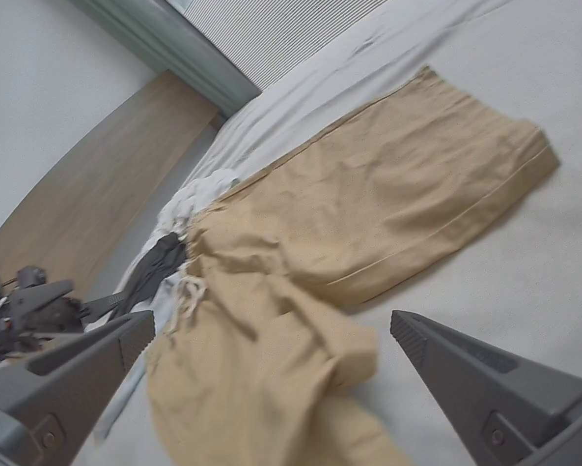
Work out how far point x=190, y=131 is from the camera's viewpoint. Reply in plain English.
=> Its depth is about 1.156 metres.
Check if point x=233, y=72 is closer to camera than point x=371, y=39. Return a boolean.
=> false
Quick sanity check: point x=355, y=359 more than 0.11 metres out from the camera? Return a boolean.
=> true
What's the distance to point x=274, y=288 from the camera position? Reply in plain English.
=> 0.224 metres from the camera.
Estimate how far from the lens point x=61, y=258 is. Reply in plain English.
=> Roughly 0.700 metres from the viewpoint.
